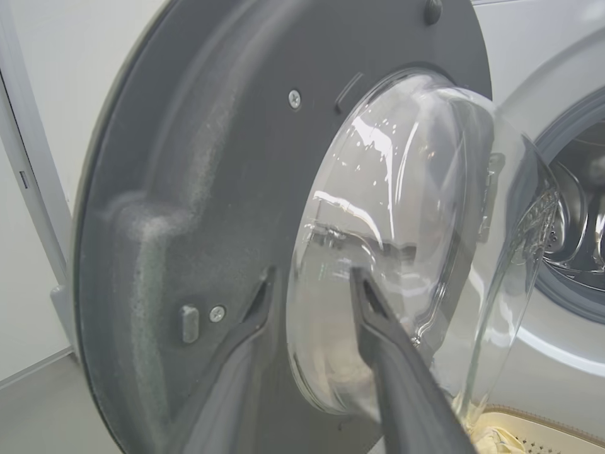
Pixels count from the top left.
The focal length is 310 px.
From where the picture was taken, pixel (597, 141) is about 38 cm away.
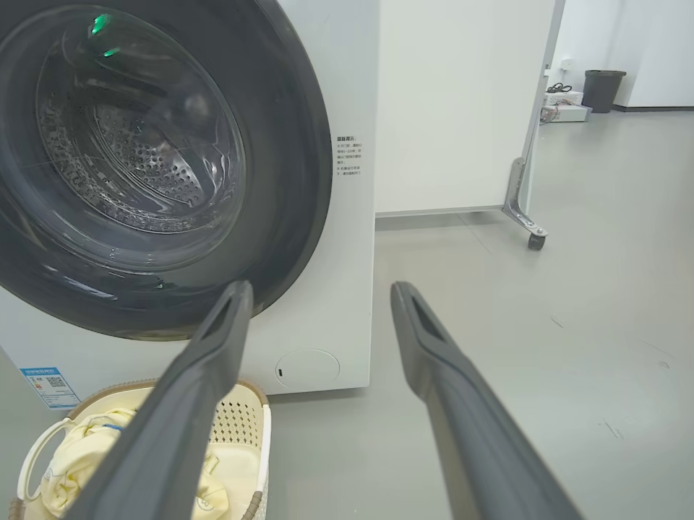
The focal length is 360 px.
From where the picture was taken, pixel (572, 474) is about 54 cm away.
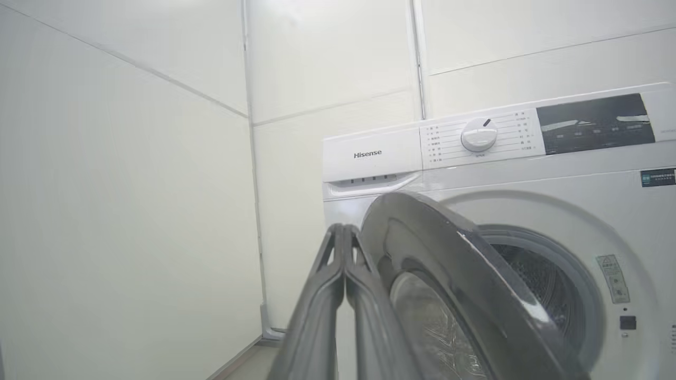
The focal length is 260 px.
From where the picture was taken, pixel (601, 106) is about 37 cm away.
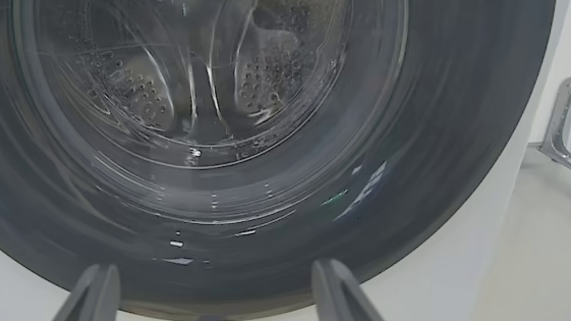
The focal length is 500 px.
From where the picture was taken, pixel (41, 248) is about 40 cm away.
